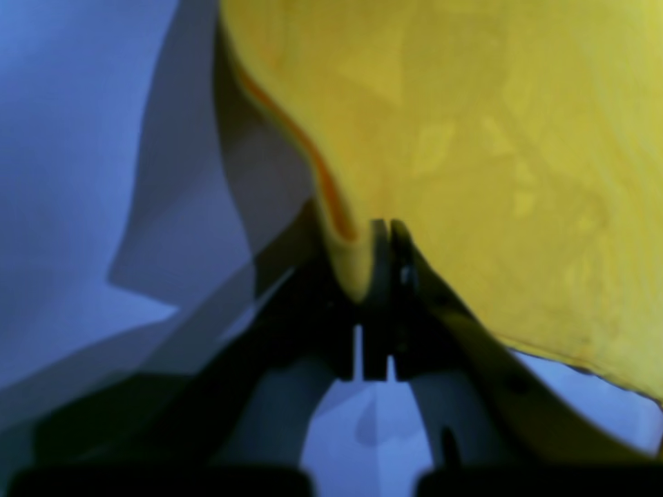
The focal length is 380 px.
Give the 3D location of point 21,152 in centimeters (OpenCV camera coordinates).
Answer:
(-6.0, -1.9, 7.9)

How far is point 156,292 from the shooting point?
0.09 m

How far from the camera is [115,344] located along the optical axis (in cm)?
8.8

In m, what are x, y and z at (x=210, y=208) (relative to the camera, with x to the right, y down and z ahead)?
(-0.030, -0.010, 0.096)

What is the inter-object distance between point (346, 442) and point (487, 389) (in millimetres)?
75

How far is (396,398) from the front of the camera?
0.13 metres

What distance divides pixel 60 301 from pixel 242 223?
0.04m

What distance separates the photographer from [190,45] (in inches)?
3.63

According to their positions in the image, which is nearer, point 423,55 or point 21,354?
point 21,354

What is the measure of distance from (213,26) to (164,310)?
7.0cm

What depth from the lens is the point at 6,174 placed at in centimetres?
7.8

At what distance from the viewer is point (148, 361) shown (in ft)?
0.30

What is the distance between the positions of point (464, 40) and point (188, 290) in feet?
0.44

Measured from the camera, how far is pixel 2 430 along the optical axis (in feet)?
0.26

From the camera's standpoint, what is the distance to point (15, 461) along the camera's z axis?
0.08 m

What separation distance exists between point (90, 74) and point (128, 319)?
5.3 cm

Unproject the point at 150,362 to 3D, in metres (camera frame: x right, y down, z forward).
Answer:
(-0.042, 0.027, 0.091)

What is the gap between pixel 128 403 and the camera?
0.09 meters

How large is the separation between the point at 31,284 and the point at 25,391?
0.071 feet

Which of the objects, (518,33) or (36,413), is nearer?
(36,413)
